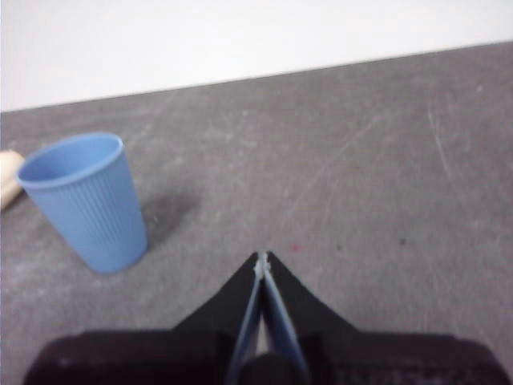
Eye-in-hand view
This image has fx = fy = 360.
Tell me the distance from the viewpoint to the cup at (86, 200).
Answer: Approximately 10.1 inches.
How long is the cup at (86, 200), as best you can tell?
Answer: Approximately 4.7 inches.
